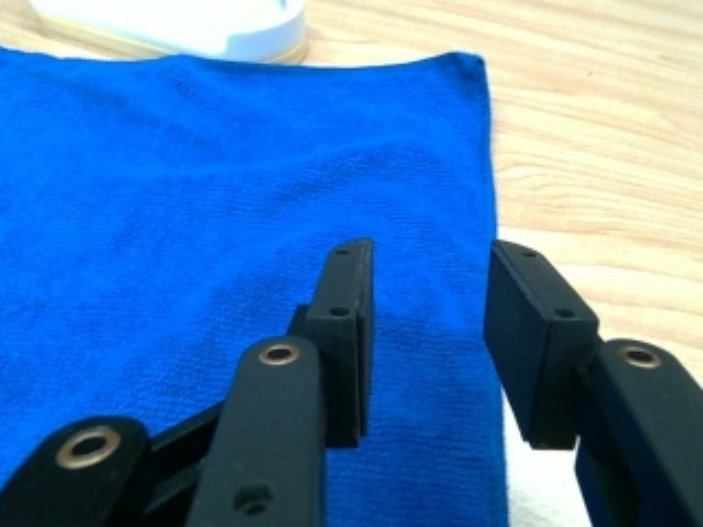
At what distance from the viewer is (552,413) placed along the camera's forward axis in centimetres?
7.8

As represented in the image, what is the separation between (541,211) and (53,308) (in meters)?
0.18

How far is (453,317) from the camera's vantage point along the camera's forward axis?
0.16 meters

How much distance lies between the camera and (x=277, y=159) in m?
0.21

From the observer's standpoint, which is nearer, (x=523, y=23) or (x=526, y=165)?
(x=526, y=165)

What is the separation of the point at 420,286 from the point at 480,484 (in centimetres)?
6.6

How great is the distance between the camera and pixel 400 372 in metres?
0.15

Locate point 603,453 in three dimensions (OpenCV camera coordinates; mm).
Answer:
(36, 27, 65)

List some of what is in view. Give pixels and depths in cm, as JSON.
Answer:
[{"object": "cloth", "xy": [150, 220], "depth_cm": 18.9}]

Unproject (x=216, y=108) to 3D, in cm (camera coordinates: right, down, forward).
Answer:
(-6.2, -7.2, 22.6)

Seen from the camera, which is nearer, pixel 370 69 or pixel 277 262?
pixel 277 262

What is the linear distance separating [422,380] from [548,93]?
0.18 metres

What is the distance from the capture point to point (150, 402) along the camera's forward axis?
0.15 m

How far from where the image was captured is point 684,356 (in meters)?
0.15

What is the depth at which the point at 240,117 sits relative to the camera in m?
0.22

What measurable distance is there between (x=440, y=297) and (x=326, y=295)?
0.09 meters

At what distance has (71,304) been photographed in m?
0.17
